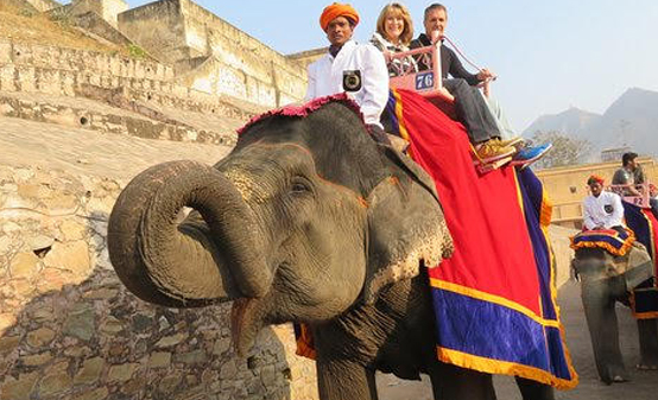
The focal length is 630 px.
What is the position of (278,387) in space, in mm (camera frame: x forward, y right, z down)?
(6448, -520, 1933)

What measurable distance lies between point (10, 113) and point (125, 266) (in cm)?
690

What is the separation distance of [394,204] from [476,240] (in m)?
0.64

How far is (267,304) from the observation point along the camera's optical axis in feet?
7.69

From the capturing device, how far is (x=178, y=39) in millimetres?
23409

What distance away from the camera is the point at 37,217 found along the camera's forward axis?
13.9ft

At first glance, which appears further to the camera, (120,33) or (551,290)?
(120,33)

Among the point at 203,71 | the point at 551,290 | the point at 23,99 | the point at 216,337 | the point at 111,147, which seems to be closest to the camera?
the point at 551,290

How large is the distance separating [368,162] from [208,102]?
1447 centimetres

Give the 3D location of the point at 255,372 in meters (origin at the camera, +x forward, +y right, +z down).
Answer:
(6.12, -0.71, 1.68)

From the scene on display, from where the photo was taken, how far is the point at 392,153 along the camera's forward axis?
109 inches

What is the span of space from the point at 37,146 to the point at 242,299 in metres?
4.24

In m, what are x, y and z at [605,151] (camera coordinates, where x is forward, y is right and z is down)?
(54.17, 24.05, -4.24)

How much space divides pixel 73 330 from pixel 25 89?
8367mm

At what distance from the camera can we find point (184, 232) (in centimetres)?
197

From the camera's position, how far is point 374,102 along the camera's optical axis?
3.03m

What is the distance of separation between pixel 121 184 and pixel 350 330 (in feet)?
9.07

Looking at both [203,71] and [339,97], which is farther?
[203,71]

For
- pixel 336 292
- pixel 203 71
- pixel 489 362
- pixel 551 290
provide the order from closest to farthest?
pixel 336 292, pixel 489 362, pixel 551 290, pixel 203 71

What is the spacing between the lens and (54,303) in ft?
13.8

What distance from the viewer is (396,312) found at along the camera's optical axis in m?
3.01

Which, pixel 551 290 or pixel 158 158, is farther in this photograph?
pixel 158 158

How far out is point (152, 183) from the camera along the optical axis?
1.82 metres
